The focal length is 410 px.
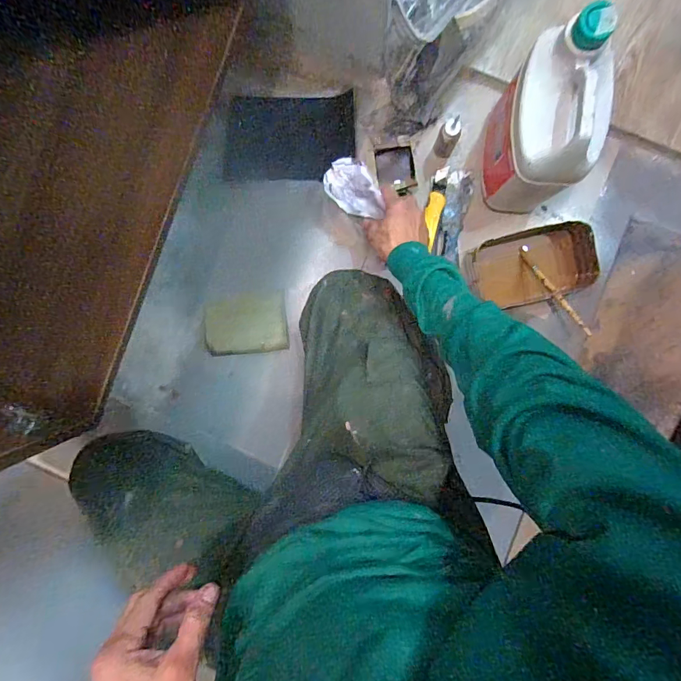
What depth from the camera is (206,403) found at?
712mm

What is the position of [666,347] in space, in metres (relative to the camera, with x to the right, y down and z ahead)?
(0.510, 0.011, 0.646)

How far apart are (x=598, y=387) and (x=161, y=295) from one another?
631mm

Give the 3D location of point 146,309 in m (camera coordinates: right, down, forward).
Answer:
(-0.326, -0.052, 0.693)

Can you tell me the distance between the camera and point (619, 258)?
0.64 meters

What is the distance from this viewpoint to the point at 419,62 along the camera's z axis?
0.59m

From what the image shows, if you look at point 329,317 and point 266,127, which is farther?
point 266,127

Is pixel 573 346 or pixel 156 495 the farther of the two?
pixel 573 346

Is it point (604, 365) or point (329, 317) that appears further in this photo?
point (604, 365)

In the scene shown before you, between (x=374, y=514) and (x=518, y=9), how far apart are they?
0.74 meters

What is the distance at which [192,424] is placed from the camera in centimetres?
70.7

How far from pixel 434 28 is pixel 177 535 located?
2.175 feet

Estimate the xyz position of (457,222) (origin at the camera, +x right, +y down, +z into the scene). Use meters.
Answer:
(0.188, -0.191, 0.666)

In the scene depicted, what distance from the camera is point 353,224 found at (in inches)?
26.86

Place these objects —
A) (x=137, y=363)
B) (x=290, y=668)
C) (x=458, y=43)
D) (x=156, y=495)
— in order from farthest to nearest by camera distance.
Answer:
(x=137, y=363) > (x=458, y=43) > (x=156, y=495) > (x=290, y=668)

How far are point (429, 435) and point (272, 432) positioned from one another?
1.142 feet

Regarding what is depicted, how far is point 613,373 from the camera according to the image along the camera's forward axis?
65.8 cm

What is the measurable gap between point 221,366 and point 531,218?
1.874ft

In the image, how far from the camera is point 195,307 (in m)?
0.70

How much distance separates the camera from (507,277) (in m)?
0.68

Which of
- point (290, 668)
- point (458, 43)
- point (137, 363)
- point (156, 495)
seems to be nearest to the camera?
point (290, 668)

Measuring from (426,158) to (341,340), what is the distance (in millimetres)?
350

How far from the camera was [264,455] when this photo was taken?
709mm
